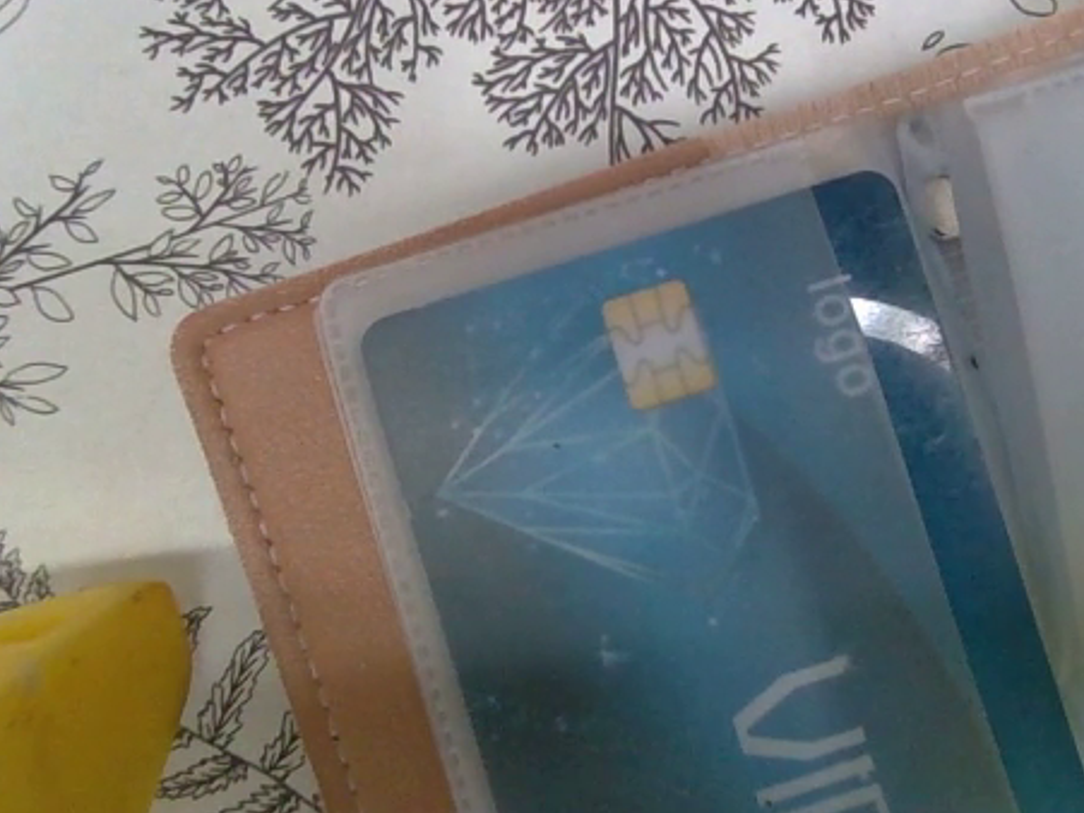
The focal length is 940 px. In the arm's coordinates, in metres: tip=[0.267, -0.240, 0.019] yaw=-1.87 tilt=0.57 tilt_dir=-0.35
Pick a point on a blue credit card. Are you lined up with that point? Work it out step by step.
Blue credit card: pixel (674, 588)
Going straight down, the gripper lands at: (648, 618)
Error right in the picture ≈ 0.003 m
Error up in the picture ≈ 0.004 m
Picture right, in the arm's axes = (cos(yaw), sin(yaw)) = (cos(-1.87), sin(-1.87)) = (-0.295, -0.956)
Picture up, in the arm's axes = (-sin(yaw), cos(yaw)) = (0.956, -0.295)
Move = error right × picture right + error up × picture up = 0.003 × (-0.295, -0.956) + 0.004 × (0.956, -0.295) = (0.003, -0.004) m
New position = tip + move = (0.267, -0.240) + (0.003, -0.004) = (0.270, -0.244) m
Length of the move = √(0.003² + (-0.004)²) = 0.005 m
Lined up (within 0.02 m)? 0.005 < 0.02, so yes
